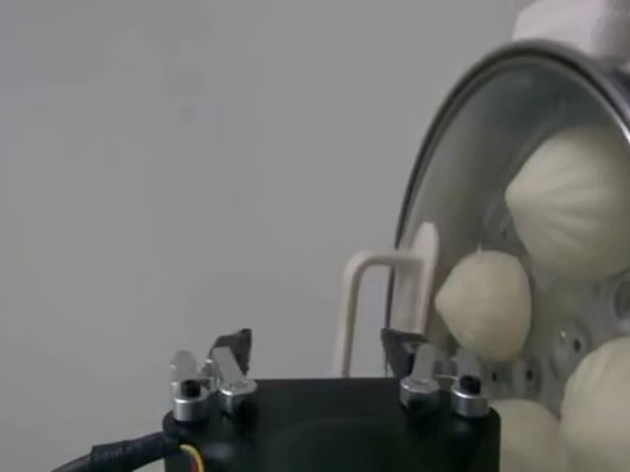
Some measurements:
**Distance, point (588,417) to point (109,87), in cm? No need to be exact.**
56cm

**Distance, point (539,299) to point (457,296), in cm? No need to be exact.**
5cm

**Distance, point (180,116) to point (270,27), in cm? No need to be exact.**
15cm

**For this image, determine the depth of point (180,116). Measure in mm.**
514mm

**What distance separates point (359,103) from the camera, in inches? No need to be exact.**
21in

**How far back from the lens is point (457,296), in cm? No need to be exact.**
31cm

